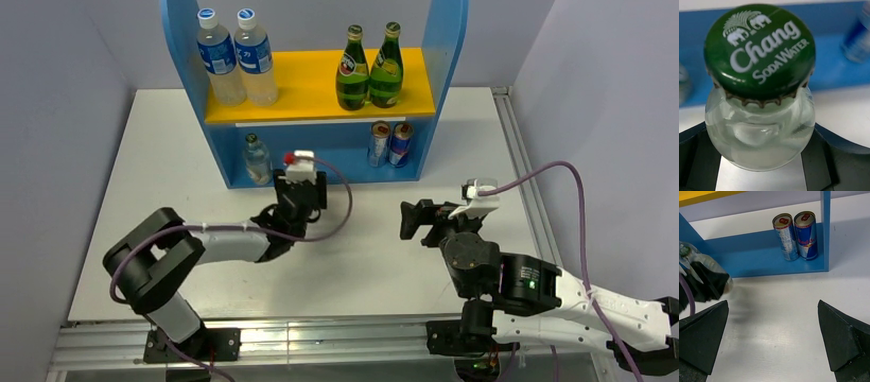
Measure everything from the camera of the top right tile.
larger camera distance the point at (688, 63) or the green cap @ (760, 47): The point at (688, 63).
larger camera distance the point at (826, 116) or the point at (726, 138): The point at (826, 116).
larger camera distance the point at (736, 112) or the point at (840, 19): The point at (840, 19).
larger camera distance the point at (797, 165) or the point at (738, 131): The point at (797, 165).
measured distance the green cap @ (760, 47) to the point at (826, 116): 8.3 inches.
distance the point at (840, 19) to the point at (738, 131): 13.0 inches.
